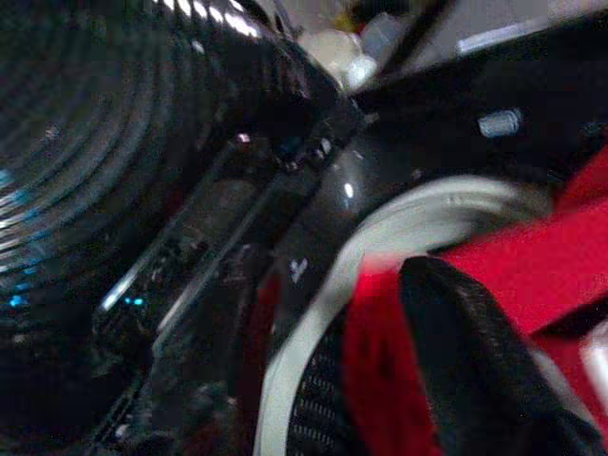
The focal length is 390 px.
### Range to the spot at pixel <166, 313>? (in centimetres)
39.6 centimetres

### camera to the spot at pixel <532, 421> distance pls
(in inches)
2.2 inches

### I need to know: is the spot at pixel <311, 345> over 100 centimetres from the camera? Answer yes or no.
no

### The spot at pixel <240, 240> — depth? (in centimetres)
41.5 centimetres

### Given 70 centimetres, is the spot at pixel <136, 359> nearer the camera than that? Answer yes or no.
yes

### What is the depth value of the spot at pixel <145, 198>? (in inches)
15.0 inches

